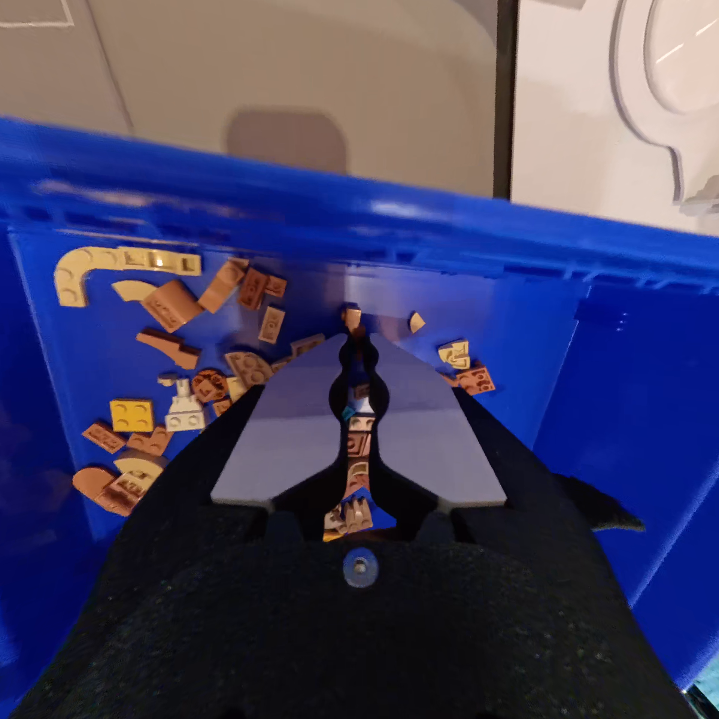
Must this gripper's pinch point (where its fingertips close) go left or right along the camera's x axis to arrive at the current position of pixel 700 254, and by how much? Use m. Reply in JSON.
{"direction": "right", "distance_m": 0.058}

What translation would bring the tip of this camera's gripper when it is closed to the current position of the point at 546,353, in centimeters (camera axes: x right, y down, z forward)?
(10.8, 0.6, 3.0)

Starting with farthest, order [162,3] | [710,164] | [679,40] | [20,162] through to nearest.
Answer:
[710,164] > [679,40] > [162,3] > [20,162]

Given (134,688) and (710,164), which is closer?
(134,688)

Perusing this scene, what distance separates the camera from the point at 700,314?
12.1cm

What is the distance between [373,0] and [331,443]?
157 mm

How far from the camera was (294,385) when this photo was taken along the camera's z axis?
95 mm

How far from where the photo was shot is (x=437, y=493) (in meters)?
0.065

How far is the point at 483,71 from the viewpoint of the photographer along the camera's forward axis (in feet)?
0.410

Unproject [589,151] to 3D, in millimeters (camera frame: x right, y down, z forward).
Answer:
(108, -97, 141)

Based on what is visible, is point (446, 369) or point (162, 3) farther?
point (446, 369)

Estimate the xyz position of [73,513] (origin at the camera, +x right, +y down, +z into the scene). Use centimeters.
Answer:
(-14.2, 7.6, 15.0)

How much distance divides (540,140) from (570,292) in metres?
0.075

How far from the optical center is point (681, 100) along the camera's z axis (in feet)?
0.445

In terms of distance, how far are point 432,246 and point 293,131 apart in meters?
0.099

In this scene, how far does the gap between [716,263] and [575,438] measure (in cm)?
14.6

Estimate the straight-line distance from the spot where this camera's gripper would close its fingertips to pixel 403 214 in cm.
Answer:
10.4

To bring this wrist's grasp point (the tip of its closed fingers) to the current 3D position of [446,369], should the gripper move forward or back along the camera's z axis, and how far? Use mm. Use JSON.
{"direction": "forward", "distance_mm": 22}

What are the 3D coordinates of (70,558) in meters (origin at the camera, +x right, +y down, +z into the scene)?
(-0.142, 0.098, 0.148)

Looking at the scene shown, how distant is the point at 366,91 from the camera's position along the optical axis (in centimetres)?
12.0

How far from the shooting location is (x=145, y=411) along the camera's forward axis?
0.142m

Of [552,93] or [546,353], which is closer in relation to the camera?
[552,93]

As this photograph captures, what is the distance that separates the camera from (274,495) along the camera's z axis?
6.4 cm

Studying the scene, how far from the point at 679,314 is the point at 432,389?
120 millimetres

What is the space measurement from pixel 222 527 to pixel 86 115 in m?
0.146

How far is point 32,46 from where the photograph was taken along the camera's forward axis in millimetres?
98

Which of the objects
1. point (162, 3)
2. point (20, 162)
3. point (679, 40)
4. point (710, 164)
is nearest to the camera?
point (20, 162)
